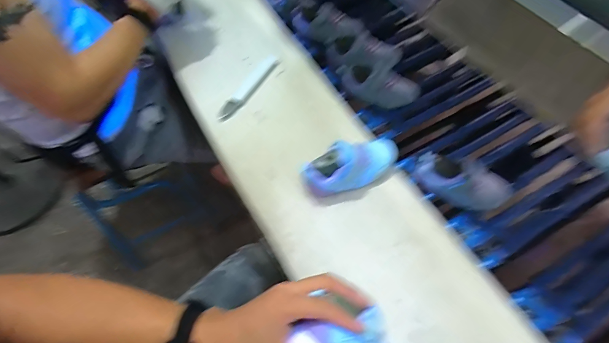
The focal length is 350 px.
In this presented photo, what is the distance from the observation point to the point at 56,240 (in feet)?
4.431

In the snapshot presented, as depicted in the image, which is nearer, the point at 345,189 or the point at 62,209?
the point at 345,189

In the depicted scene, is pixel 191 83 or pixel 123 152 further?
pixel 123 152

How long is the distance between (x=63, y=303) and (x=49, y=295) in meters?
0.016

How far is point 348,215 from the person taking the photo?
1.754 ft

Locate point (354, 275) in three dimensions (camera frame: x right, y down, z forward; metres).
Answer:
(0.072, 0.148, 0.498)

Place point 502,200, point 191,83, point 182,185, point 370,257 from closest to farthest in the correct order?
point 370,257 → point 502,200 → point 191,83 → point 182,185

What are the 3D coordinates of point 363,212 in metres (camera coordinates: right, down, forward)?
(0.090, 0.063, 0.536)

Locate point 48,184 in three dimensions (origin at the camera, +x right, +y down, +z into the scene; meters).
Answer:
(-0.988, 0.051, 1.345)

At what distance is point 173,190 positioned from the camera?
1.274 meters

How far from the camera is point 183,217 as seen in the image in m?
1.284

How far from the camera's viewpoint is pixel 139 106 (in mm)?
787

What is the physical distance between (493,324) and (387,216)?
19.2 centimetres

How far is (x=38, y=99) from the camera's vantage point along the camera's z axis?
0.620 m

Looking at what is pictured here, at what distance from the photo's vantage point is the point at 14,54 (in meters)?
0.507

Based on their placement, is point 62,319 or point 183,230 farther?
point 183,230

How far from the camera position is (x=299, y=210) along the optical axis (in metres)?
0.543

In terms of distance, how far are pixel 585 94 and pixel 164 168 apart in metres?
1.396

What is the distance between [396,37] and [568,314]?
0.624 metres

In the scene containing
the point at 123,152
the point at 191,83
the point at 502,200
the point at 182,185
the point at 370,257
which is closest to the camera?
the point at 370,257

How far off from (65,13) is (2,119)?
0.238 metres

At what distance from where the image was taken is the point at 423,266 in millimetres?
487

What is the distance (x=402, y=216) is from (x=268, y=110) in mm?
305
